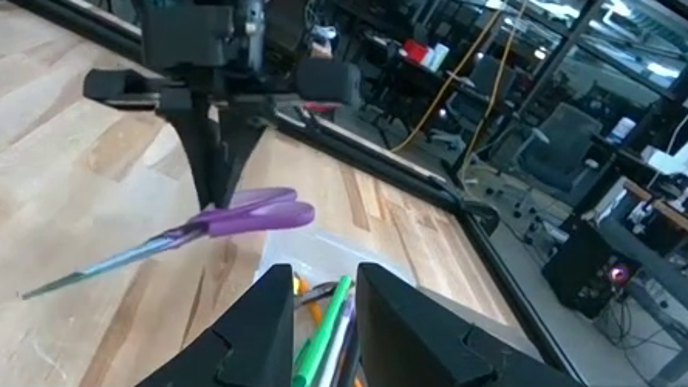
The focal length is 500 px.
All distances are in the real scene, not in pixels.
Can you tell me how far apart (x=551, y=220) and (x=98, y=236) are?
12.515 feet

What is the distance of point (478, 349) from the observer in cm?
6.8

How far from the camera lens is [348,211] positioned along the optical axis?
0.623 m

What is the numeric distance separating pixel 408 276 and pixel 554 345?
0.162 meters

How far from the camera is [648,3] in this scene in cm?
415.6

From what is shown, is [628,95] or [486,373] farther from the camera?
[628,95]

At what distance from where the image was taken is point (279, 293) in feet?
0.287

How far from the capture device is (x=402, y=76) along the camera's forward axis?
3852mm

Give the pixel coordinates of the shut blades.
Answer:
[90,273]

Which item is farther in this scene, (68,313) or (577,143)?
(577,143)

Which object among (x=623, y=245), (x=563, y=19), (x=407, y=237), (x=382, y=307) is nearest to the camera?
(x=382, y=307)

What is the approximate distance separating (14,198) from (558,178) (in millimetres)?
4016

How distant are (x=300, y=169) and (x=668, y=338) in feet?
10.749

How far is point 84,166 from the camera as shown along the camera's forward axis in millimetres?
402

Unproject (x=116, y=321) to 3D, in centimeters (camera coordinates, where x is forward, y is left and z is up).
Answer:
(27.7, 13.2, -7.4)

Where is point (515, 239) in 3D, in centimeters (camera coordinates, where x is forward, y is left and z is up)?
(383.5, -124.5, -33.7)

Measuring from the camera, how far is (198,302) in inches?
12.97

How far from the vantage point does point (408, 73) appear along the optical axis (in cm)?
384.5
